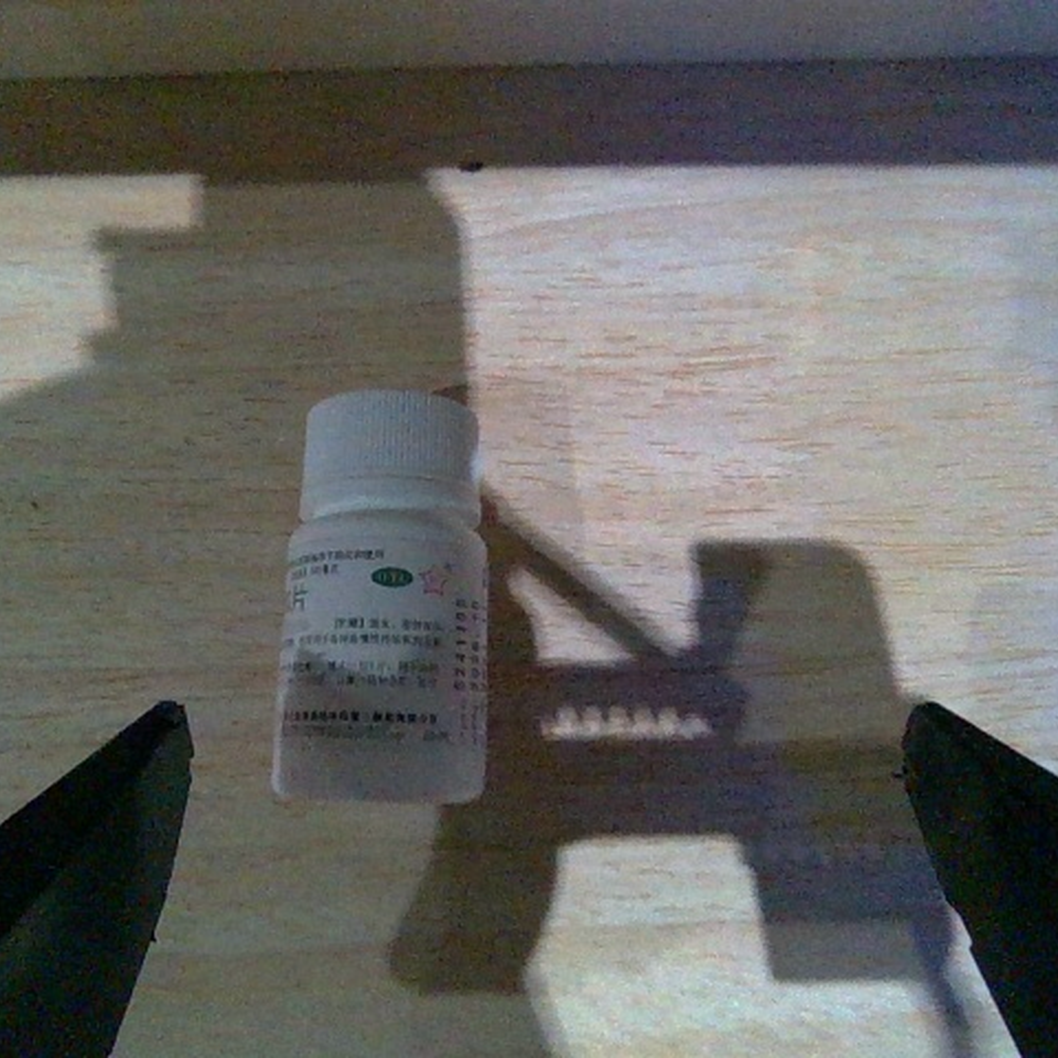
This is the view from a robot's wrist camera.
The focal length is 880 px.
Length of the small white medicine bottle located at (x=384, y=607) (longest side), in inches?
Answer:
2.2 in.
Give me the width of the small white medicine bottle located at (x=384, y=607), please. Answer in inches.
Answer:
1.1 in.
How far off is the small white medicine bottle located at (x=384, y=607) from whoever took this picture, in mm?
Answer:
118 mm.
